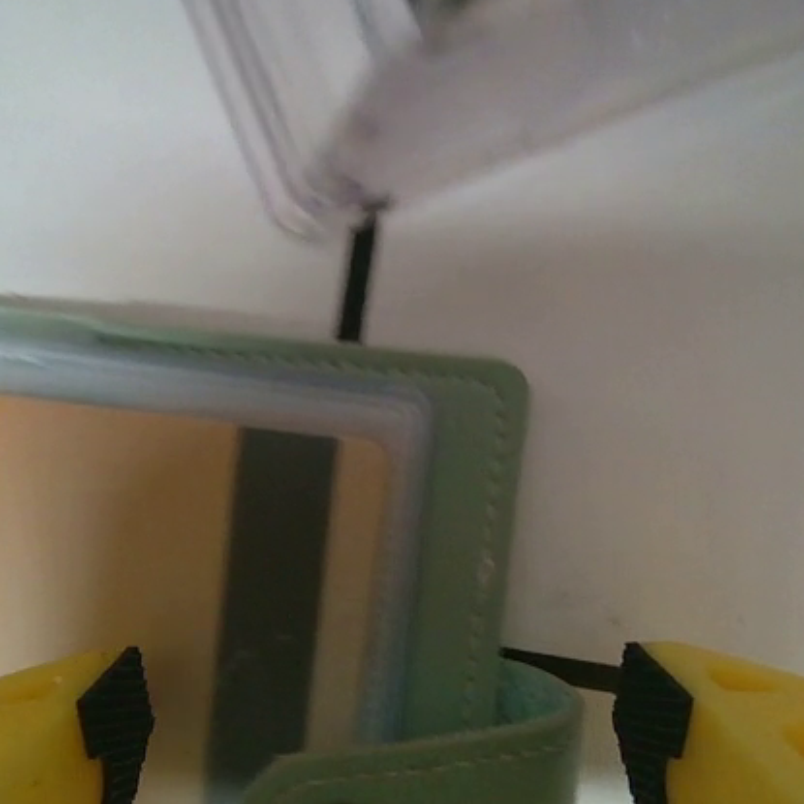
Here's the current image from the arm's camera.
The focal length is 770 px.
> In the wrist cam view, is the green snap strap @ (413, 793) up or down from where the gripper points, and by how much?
Down by 0.8 cm
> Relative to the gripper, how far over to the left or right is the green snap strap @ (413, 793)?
Right by 0.4 cm
